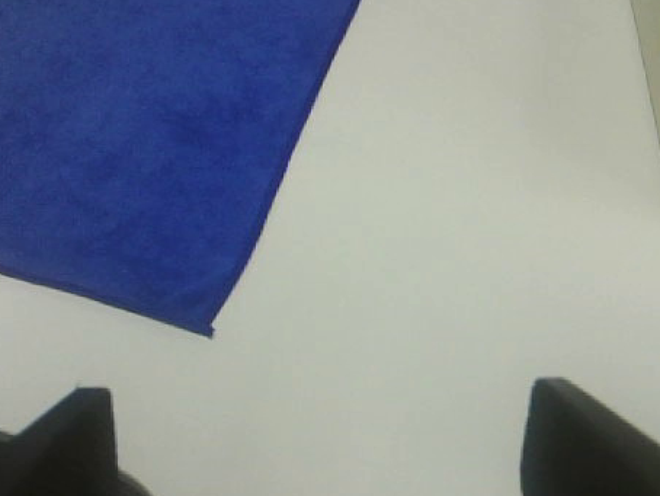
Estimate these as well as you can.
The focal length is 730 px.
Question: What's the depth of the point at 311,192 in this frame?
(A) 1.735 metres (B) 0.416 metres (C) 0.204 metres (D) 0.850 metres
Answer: B

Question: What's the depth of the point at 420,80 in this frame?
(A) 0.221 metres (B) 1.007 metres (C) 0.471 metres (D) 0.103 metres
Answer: C

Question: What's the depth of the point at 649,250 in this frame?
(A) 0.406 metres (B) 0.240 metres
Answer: A

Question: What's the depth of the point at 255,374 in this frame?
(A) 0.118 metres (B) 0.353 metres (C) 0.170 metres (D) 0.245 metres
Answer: B

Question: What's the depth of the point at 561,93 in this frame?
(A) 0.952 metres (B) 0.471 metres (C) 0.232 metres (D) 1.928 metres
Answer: B

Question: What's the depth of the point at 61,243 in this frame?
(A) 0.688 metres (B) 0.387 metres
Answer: B

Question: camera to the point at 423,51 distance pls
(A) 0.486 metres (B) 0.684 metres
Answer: A

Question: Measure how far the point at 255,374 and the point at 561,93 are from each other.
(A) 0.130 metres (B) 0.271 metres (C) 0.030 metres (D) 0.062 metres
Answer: B

